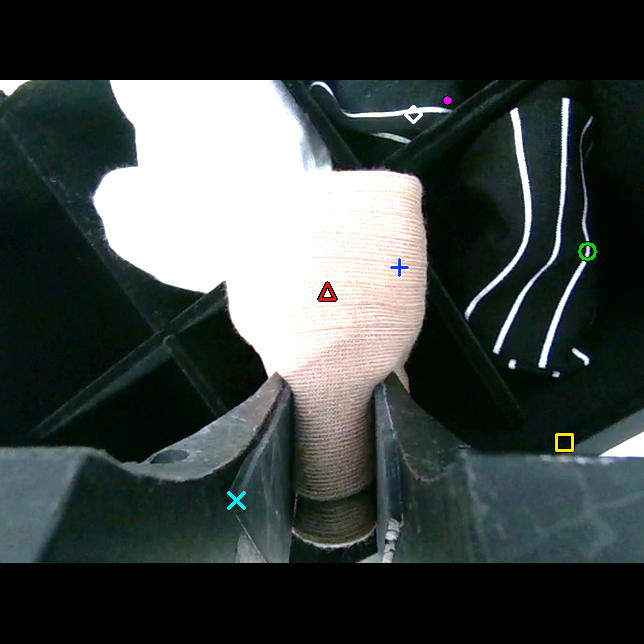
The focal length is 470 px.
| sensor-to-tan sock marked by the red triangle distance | 5 in |
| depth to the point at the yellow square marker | 5 in |
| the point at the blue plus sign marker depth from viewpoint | 5 in |
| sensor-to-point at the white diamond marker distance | 5 in |
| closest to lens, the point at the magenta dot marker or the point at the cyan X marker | the point at the cyan X marker |
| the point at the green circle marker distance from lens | 5 in |
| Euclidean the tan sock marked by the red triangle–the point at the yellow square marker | 3 in |
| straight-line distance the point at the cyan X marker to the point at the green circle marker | 5 in |
